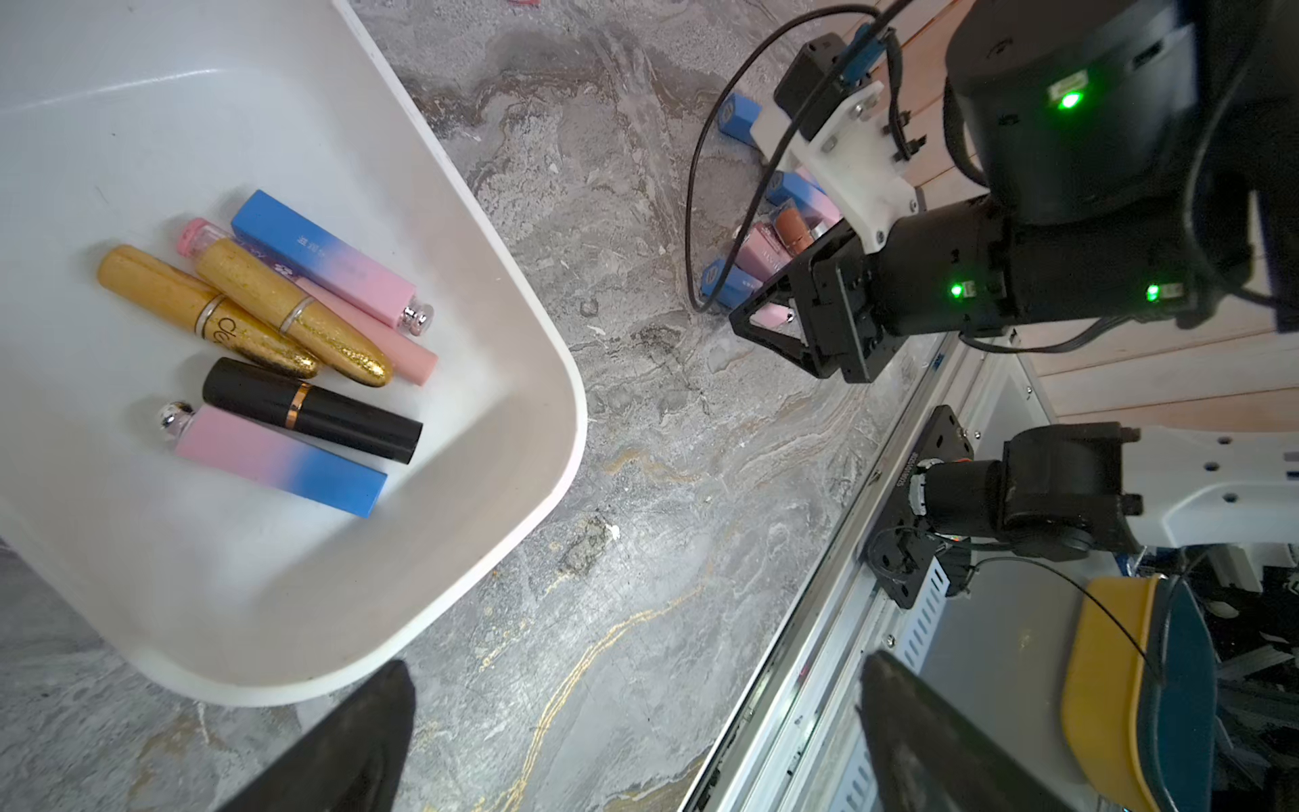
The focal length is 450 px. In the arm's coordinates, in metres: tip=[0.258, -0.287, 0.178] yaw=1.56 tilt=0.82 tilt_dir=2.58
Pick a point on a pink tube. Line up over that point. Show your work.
Pink tube: pixel (407, 355)
Going straight down, the gripper lands at: (482, 578)
Gap right in the image ≈ -0.045 m
Gap up in the image ≈ 0.099 m
Image right, in the arm's axes = (cos(yaw), sin(yaw)) = (cos(1.56), sin(1.56)) = (0.011, 1.000)
Image up, in the arm's axes = (-sin(yaw), cos(yaw)) = (-1.000, 0.011)
Move = gap right × image right + gap up × image up = -0.045 × (0.011, 1.000) + 0.099 × (-1.000, 0.011) = (-0.099, -0.044) m
Target = tip + move = (0.258, -0.287) + (-0.099, -0.044) = (0.159, -0.331) m
Length of the move = √((-0.099)² + (-0.044)²) = 0.108 m
Lined up already (within 0.02 m)? 0.108 ≥ 0.02, so no
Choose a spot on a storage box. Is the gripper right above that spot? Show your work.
Storage box: pixel (555, 393)
Going straight down, the gripper lands at: (482, 578)
Gap right in the image ≈ 0.016 m
Gap up in the image ≈ 0.081 m
Image right, in the arm's axes = (cos(yaw), sin(yaw)) = (cos(1.56), sin(1.56)) = (0.011, 1.000)
Image up, in the arm's axes = (-sin(yaw), cos(yaw)) = (-1.000, 0.011)
Move = gap right × image right + gap up × image up = 0.016 × (0.011, 1.000) + 0.081 × (-1.000, 0.011) = (-0.081, 0.017) m
Target = tip + move = (0.258, -0.287) + (-0.081, 0.017) = (0.177, -0.270) m
Length of the move = √((-0.081)² + 0.017²) = 0.083 m
Lined up (within 0.02 m)? 0.083 ≥ 0.02, so no
